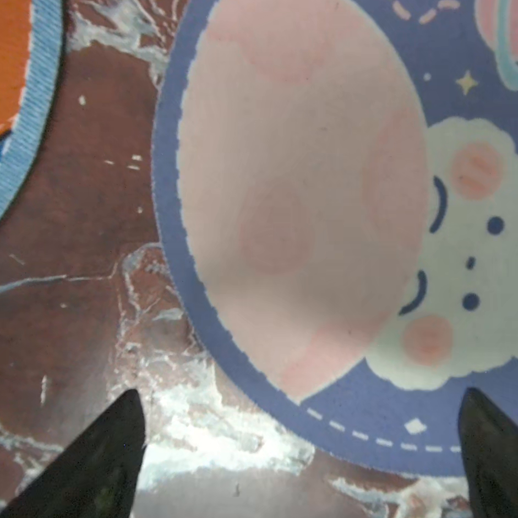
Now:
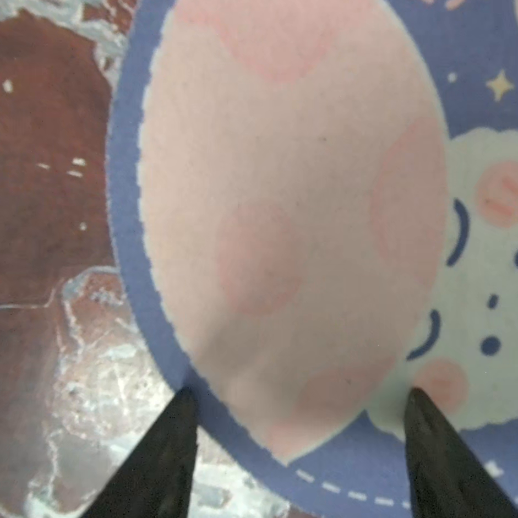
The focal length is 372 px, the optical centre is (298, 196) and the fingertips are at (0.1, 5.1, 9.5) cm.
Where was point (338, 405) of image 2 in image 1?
[341, 353]
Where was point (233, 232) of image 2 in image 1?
[253, 206]
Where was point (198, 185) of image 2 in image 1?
[224, 167]
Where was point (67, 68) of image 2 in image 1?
[128, 84]
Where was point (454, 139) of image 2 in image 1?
[431, 127]
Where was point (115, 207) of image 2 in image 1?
[158, 187]
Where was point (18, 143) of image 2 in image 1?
[90, 145]
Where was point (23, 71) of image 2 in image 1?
[94, 88]
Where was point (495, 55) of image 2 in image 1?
[461, 59]
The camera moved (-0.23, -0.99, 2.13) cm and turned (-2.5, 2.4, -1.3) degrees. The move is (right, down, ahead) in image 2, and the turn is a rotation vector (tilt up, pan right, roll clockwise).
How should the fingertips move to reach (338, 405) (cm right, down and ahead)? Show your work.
Match in image 1: (341, 353)
Lens distortion: small
Corrected for the turn = (341, 353) rotated by (2.5, -2.4, 1.3) degrees = (321, 334)
Disparity in y = 334 − 405 = -71 px
Pixels from centre = 334 − 196 = 138 px
Depth = (focal length × move down − pixels from centre × move ahead) / disparity = (372 × (-0.99) − 138 × 2.13) / (-71) = (-368.28 − 293.94) / (-71) = -662.22 / (-71) = 9.3 cm
Right of the camera ≈ 1.0 cm
Down from the camera ≈ 4.9 cm
Offset = (right, down, depth) − fingertips = (1.0, 4.9, 9.3) − (0.1, 5.1, 9.5) = (0.9, -0.2, -0.2) cm
Between the fingers? yes
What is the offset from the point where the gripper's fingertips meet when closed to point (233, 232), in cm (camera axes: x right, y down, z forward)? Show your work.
Match in image 1: (253, 206)
Lens distortion: small
Corrected for the turn = (253, 206) rotated by (2.5, -2.4, 1.3) degrees = (237, 189)
Disparity in y = 189 − 232 = -43 px
Pixels from centre = 189 − 196 = -7 px
Depth = (focal length × move down − pixels from centre × move ahead) / disparity = (372 × (-0.99) − (-7) × 2.13) / (-43) = (-368.28 − (-14.91)) / (-43) = -353.37 / (-43) = 8.2 cm
Right of the camera = (x − centre x) × depth / focal length = (233 − 298) × 8.2 / 372 = -1.4 cm
Down from the camera = (y − centre y) × depth / focal length = (232 − 196) × 8.2 / 372 = 0.8 cm
Offset = (right, down, depth) − fingertips = (-1.4, 0.8, 8.2) − (0.1, 5.1, 9.5) = (-1.5, -4.3, -1.3) cm
Between the fingers? no
